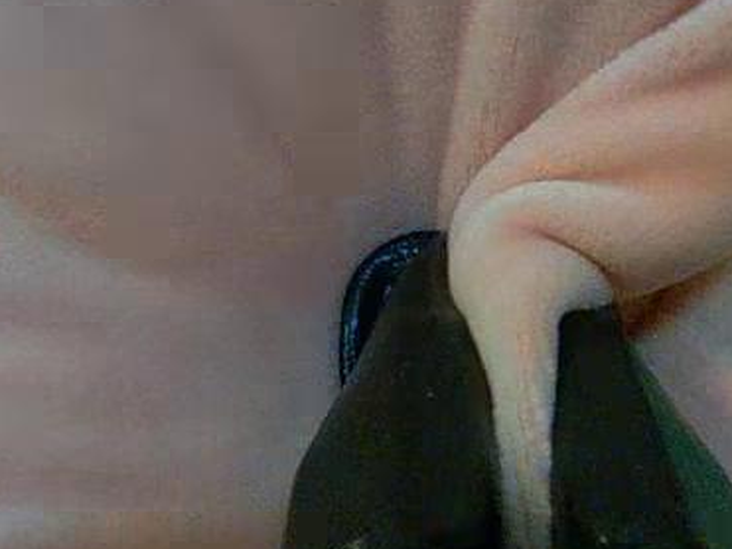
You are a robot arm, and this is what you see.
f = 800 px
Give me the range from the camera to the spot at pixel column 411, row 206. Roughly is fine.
0.09 m.
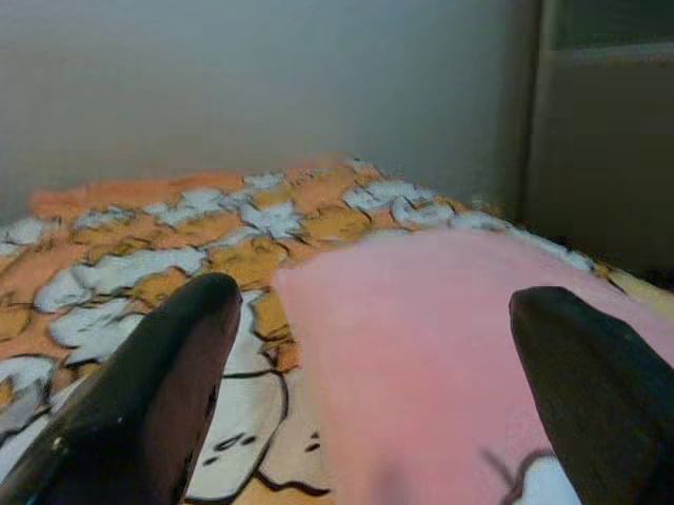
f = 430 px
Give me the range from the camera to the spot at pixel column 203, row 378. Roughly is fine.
0.08 m.
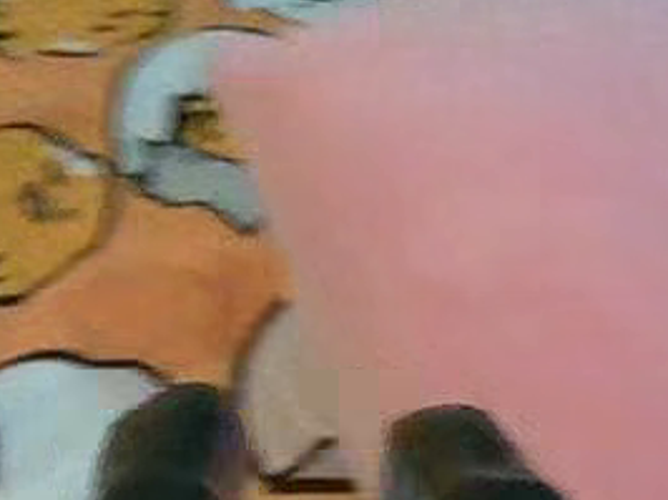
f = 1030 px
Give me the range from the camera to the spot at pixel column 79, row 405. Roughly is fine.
0.36 m.
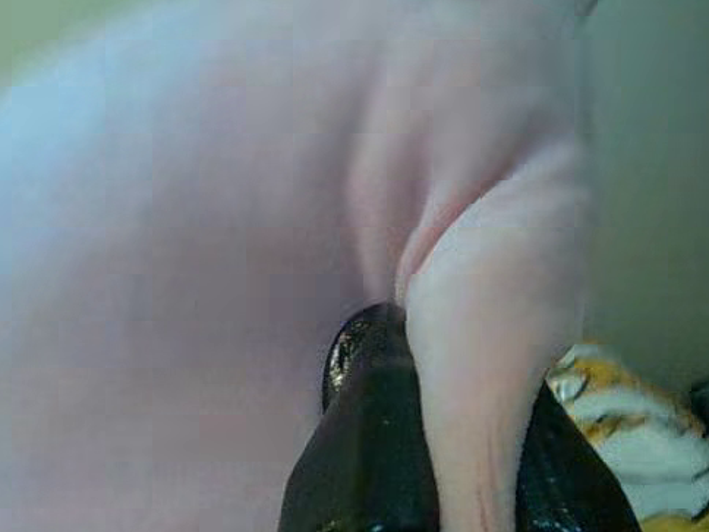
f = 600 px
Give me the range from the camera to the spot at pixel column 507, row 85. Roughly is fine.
0.10 m.
